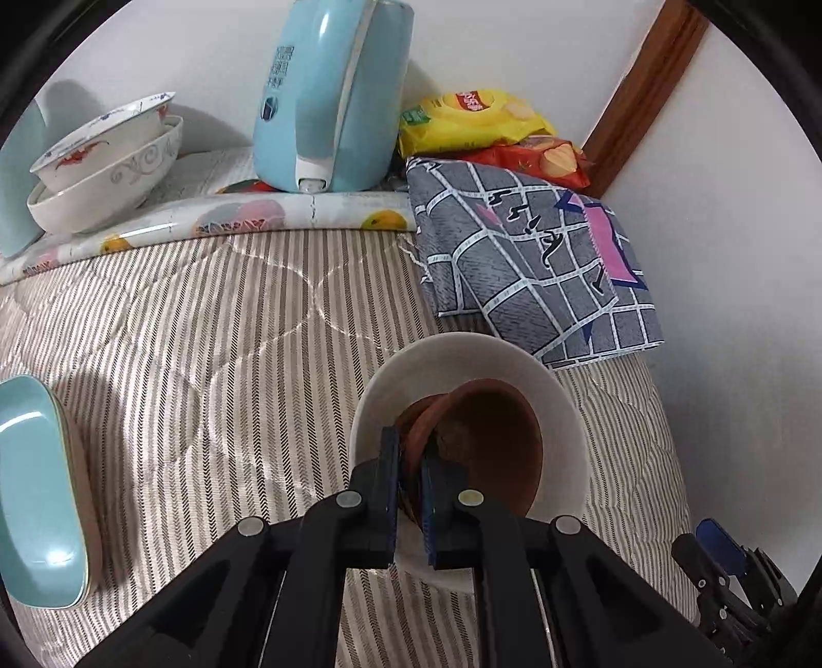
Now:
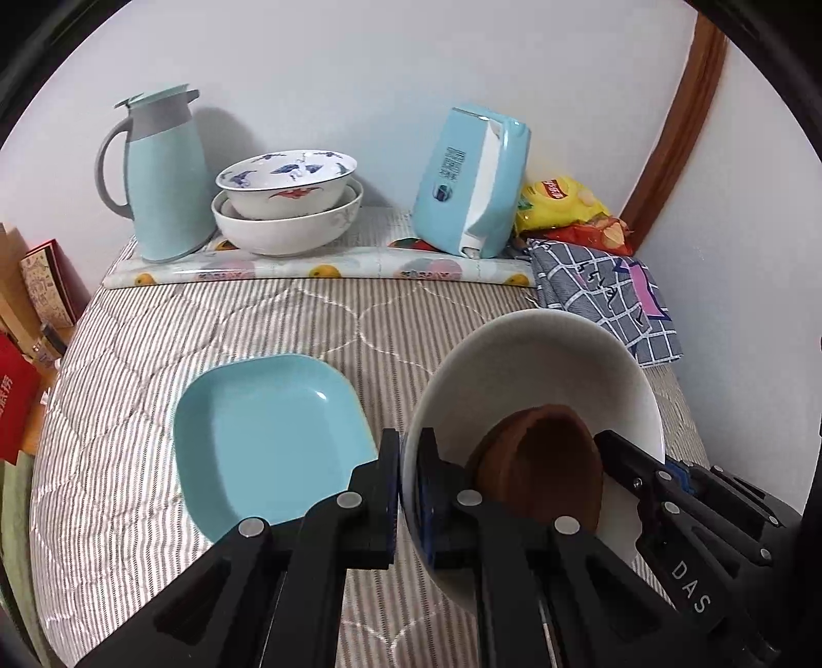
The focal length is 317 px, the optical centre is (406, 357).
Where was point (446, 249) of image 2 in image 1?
[283, 186]
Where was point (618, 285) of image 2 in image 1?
[563, 231]
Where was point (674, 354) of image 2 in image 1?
[650, 340]
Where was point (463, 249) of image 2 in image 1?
[300, 183]
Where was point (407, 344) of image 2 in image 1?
[173, 338]
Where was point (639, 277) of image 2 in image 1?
[600, 222]
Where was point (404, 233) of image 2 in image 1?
[244, 174]
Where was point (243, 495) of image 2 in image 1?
out of view
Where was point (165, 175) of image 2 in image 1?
out of view
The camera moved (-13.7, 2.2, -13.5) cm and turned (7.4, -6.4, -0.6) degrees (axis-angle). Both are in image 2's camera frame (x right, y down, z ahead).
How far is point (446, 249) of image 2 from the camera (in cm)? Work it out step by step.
Same point in image 1: (283, 186)
Lens distortion: too large to triangulate
Depth by eye ~ 40.6 cm
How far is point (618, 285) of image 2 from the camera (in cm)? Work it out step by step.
Same point in image 1: (563, 231)
Lens distortion: too large to triangulate
Depth by eye ~ 38.3 cm
